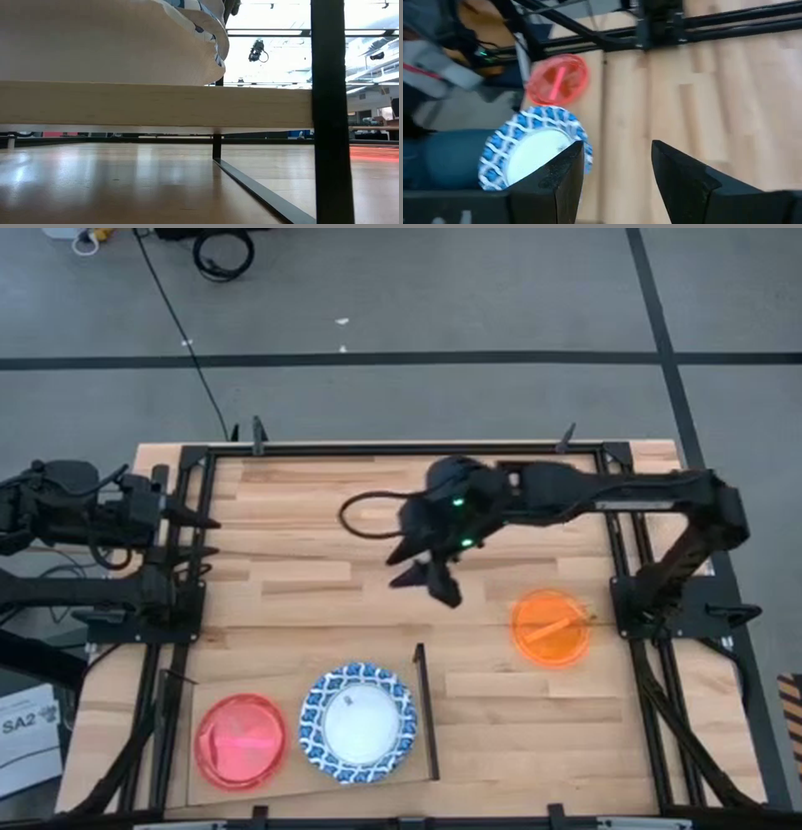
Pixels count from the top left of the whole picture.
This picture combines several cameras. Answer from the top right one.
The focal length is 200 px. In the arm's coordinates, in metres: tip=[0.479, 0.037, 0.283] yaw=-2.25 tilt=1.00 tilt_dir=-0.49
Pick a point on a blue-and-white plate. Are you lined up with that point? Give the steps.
Blue-and-white plate: pixel (531, 149)
Spot straight below the gripper: (656, 220)
Error right in the picture ~ -0.209 m
Error up in the picture ~ 0.116 m
Picture right, in the arm's axes = (cos(yaw), sin(yaw)) = (cos(-2.25), sin(-2.25)) = (-0.628, -0.778)
Picture up, in the arm's axes = (-sin(yaw), cos(yaw)) = (0.778, -0.628)
Move = error right * picture right + error up * picture up = -0.209 * (-0.628, -0.778) + 0.116 * (0.778, -0.628) = (0.222, 0.090) m
New position = tip + move = (0.479, 0.037) + (0.222, 0.090) = (0.701, 0.127) m
Length of the move = sqrt(0.222**2 + 0.090**2) = 0.240 m
Lined up (within 0.02 m)? 0.240 >= 0.02, so no
